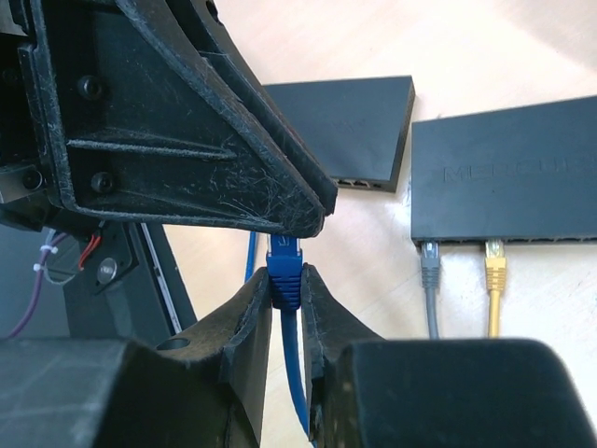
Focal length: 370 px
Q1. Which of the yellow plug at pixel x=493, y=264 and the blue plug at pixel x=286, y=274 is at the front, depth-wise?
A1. The blue plug.

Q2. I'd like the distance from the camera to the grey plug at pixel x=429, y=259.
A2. About 26.6 cm.

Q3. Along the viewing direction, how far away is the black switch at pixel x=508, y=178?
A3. About 25.2 cm.

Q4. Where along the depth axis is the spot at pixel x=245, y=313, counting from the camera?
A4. About 9.4 cm.

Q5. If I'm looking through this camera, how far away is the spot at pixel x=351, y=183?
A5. About 31.6 cm.

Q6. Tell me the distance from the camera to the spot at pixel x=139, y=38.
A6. About 9.9 cm.

